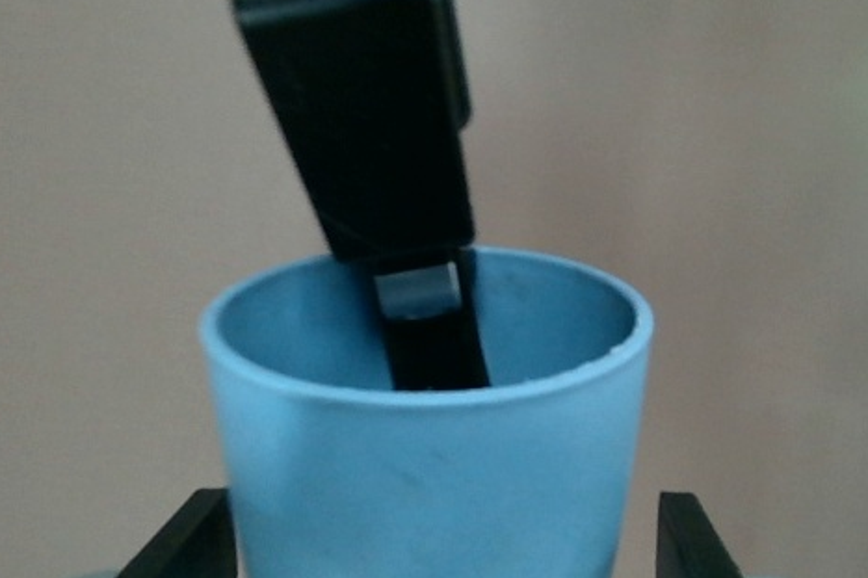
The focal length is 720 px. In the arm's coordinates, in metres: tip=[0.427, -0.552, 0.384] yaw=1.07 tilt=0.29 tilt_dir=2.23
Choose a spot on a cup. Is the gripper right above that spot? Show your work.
Cup: pixel (432, 515)
Where the gripper would land: (445, 534)
Error right in the image ≈ -0.004 m
Error up in the image ≈ 0.012 m
Image right, in the arm's axes = (cos(yaw), sin(yaw)) = (cos(1.07), sin(1.07)) = (0.480, 0.877)
Image up, in the arm's axes = (-sin(yaw), cos(yaw)) = (-0.877, 0.480)
Move = error right * image right + error up * image up = -0.004 * (0.480, 0.877) + 0.012 * (-0.877, 0.480) = (-0.012, 0.002) m
Target = tip + move = (0.427, -0.552) + (-0.012, 0.002) = (0.415, -0.550) m
Distance to move = sqrt((-0.012)^2 + 0.002^2) = 0.012 m
Lined up (within 0.02 m)? 0.012 < 0.02, so yes
